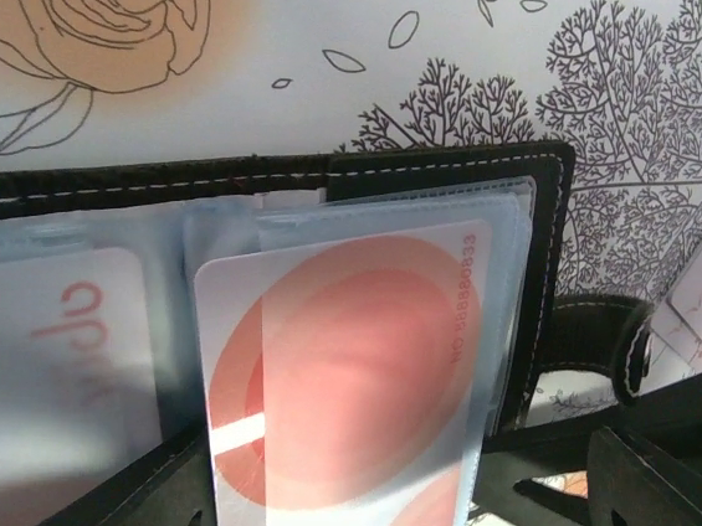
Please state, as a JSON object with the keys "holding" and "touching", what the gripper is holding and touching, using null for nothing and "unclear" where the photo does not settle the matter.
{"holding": null, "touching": "unclear"}

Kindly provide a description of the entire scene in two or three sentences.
An open dark card holder with pale stitching and clear plastic pockets lies on a white surface printed with floral and branching designs. A white card with large red and pink circular shapes is at the centre, and another whitish card with faint red lettering is on the left. Dark gripper fingers are visible along the lower part of the view.

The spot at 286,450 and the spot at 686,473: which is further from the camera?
The spot at 286,450.

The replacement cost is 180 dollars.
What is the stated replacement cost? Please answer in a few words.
180 dollars.

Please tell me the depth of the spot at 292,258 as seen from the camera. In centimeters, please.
8.0 centimetres.

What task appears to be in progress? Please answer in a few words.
Apparently inserting or removing a card from a card holder.

